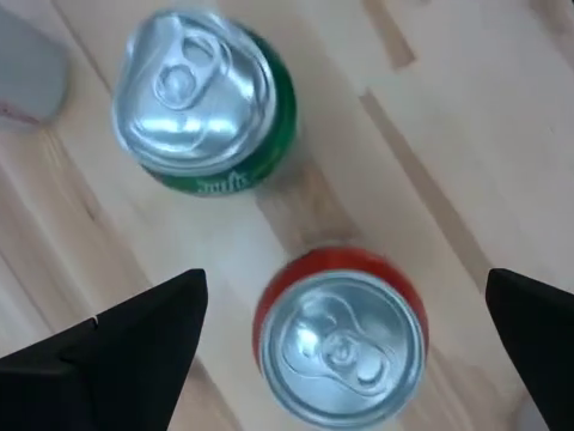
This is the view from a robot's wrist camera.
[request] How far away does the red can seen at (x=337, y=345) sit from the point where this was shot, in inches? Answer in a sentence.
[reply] The estimated depth of the red can seen at (x=337, y=345) from the camera is 4.7 in.
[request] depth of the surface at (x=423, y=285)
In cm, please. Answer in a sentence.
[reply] The distance from the camera to the surface at (x=423, y=285) is 23.3 cm.
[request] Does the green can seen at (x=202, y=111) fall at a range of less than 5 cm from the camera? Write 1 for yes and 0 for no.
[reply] 0
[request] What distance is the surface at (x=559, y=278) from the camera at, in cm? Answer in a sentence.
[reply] Measured from the camera, the surface at (x=559, y=278) is 22.4 cm away.
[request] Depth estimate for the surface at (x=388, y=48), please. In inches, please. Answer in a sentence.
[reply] The camera is separated from the surface at (x=388, y=48) by 9.3 in.
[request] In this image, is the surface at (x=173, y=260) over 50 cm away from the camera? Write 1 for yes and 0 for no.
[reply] 0
